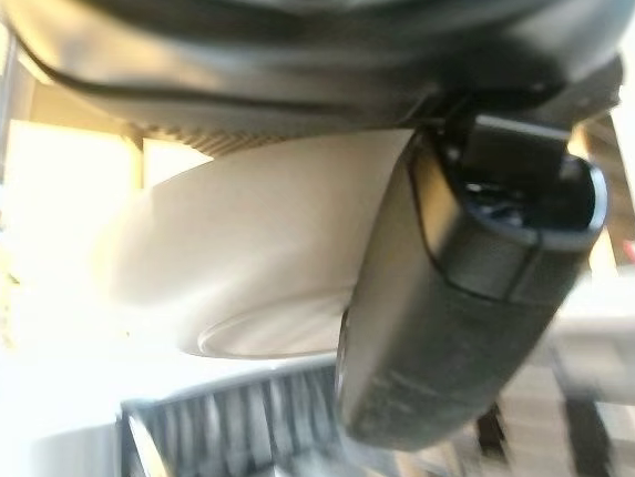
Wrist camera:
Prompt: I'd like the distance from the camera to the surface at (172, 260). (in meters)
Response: 0.095 m.

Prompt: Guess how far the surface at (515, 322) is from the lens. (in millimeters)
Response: 52 mm.

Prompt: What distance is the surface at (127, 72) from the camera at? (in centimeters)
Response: 5.4 cm.

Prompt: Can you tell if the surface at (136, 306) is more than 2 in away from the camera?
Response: Yes.

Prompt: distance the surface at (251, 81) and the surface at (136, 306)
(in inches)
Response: 3.3 in.

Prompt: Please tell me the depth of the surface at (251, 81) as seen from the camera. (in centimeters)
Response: 5.3 cm.

